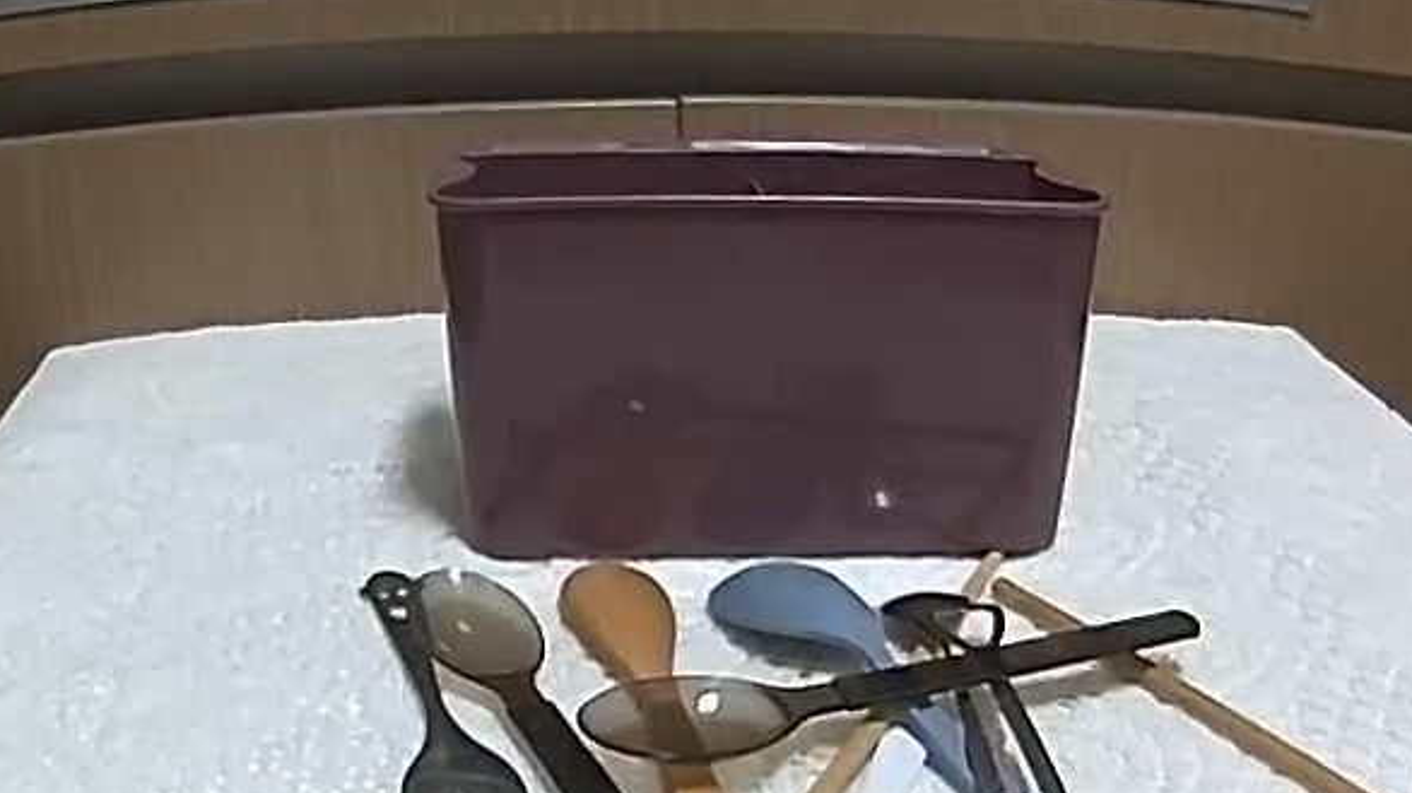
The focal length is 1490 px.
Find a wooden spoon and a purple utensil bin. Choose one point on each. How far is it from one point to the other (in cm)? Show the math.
Wooden spoon: at (618, 611), depth ~ 39.0 cm
Purple utensil bin: at (699, 350), depth ~ 39.9 cm
Gap across the image ~ 7.5 cm
Depth gap = 39.9 - 39.0 = 0.9 cm
Straight-line distance = sqrt(gap across the image**2 + depth gap**2) = sqrt(7.5**2 + 0.9**2) = 7.6 cm
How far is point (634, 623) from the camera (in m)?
0.385
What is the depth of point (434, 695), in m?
0.358
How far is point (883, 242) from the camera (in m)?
0.382
